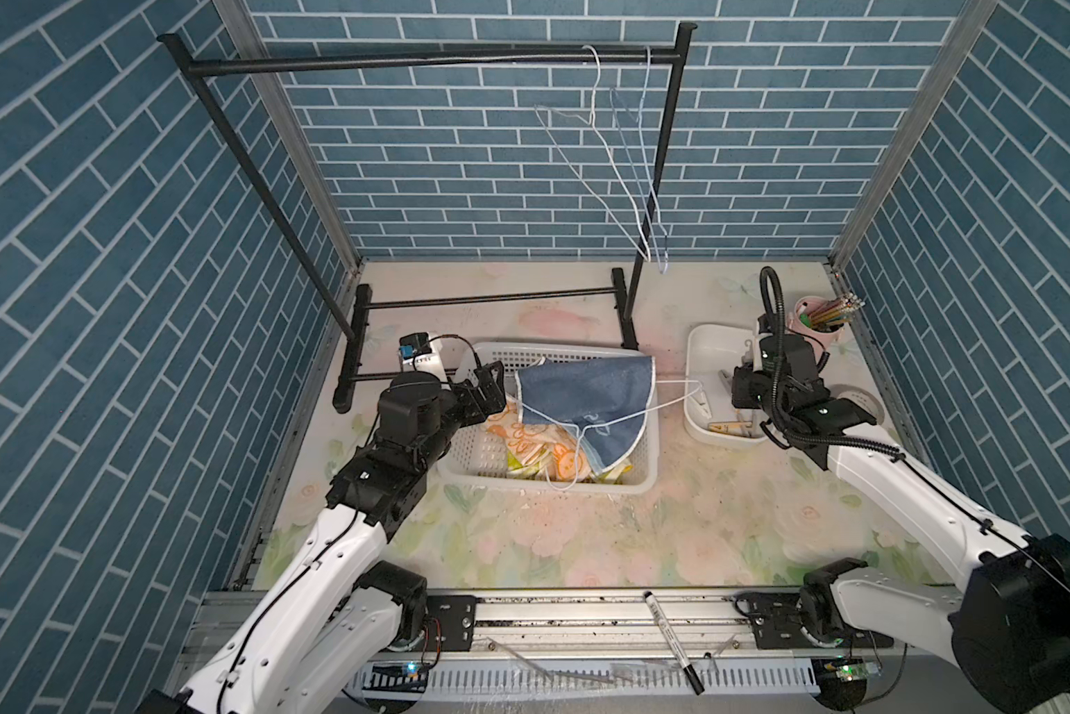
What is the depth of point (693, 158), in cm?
105.9
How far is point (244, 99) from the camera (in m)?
0.880
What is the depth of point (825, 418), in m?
0.604
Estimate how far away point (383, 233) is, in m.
1.216
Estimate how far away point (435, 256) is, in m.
1.266
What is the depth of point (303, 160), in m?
1.031
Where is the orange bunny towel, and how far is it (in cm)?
(559, 451), 82.5 cm
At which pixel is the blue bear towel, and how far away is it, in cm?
(607, 401), 89.4 cm
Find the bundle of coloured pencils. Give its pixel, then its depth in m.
(839, 310), 0.933 m
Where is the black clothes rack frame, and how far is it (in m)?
(355, 310), 1.117 m
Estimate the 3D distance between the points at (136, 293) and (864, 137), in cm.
124.6
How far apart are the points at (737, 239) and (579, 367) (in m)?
0.562
